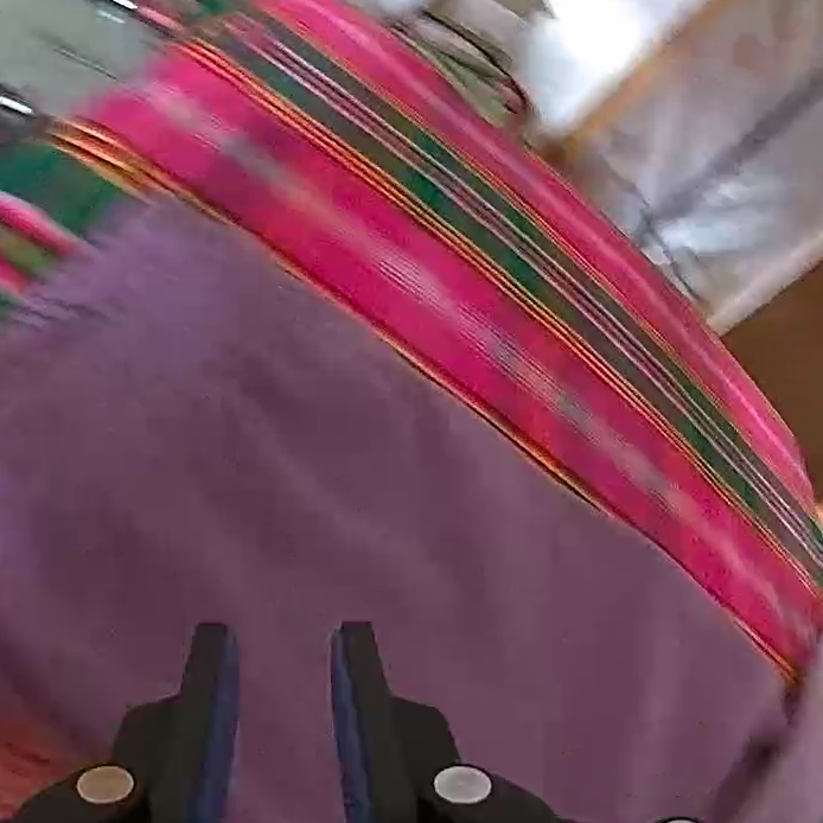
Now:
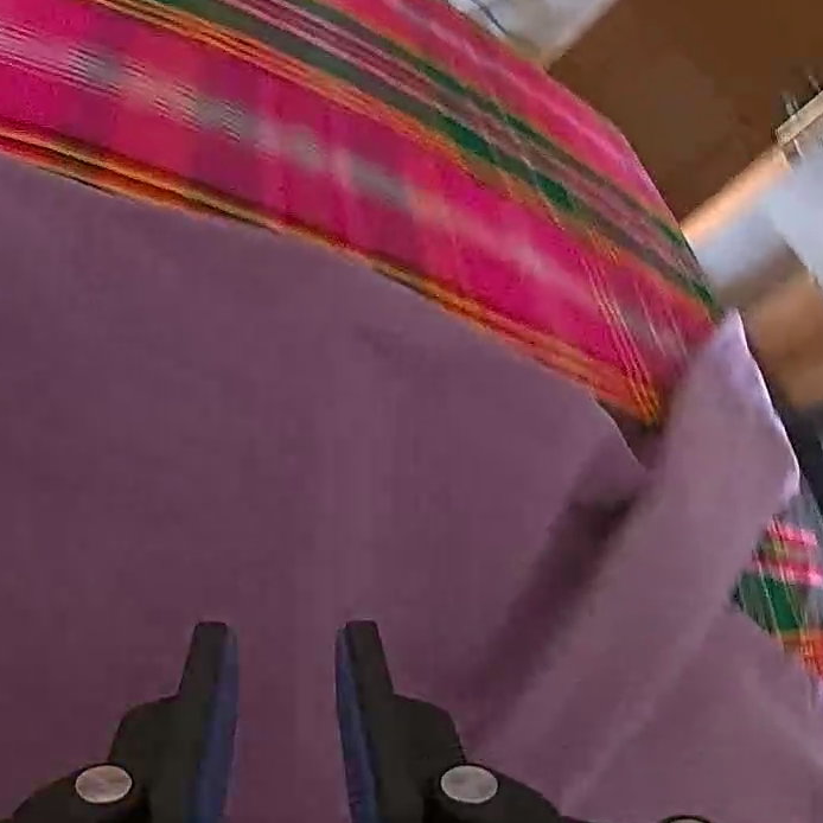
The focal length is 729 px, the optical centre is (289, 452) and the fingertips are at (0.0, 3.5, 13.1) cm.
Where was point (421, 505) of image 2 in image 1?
[685, 723]
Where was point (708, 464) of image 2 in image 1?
[819, 728]
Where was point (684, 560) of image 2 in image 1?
[797, 795]
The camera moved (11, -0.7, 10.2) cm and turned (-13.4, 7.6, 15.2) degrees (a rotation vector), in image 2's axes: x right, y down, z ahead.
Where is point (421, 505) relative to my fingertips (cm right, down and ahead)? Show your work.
Same point in image 1: (685, 723)
Lens distortion: too large to triangulate
Depth by eye ≈ 19.7 cm
Right of the camera = (x - centre x) * depth / focal length = (421 - 289) * 19.7 / 729 = 3.6 cm
Down from the camera = (y - centre y) * depth / focal length = (505 - 452) * 19.7 / 729 = 1.4 cm
Offset = (right, down, depth) - fingertips = (3.6, 1.4, 19.7) - (0.0, 3.5, 13.1) = (3.6, -2.1, 6.6) cm
Between the fingers? no
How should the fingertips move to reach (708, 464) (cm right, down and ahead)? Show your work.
Same point in image 1: (819, 728)
Lens distortion: too large to triangulate
Depth by eye ≈ 30.8 cm
Right of the camera ≈ 20.1 cm
Down from the camera ≈ 0.6 cm
Offset = (right, down, depth) - fingertips = (20.1, 0.6, 30.8) - (0.0, 3.5, 13.1) = (20.1, -2.9, 17.7) cm
Between the fingers? no
